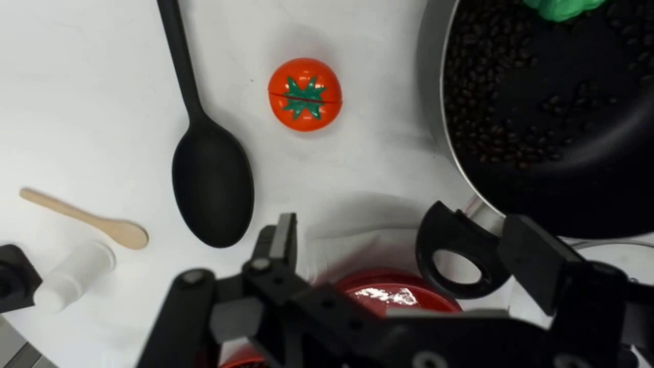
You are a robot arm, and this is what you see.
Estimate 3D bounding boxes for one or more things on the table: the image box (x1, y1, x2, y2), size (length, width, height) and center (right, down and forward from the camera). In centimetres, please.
1. white plastic bottle: [34, 241, 116, 312], [3.7, 2.9, 7.1], [-24.9, 8.9, 37.4] cm

